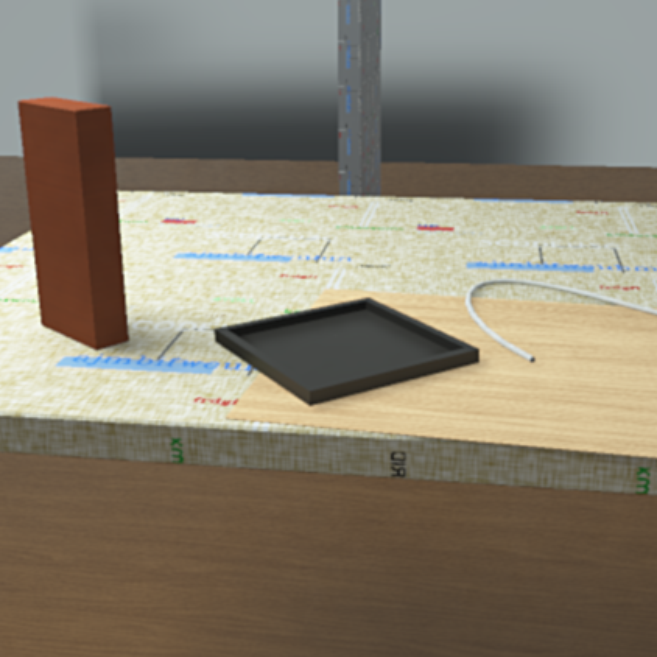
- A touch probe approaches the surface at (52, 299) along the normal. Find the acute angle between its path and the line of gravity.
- About 90°.
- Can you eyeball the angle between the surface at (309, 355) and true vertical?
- About 90°.
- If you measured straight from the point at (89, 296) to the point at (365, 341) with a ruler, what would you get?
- About 201 mm.
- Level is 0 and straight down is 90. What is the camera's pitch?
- About 20°.
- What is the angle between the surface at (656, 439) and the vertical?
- About 90°.
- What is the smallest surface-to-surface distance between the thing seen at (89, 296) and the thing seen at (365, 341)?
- About 64 mm.
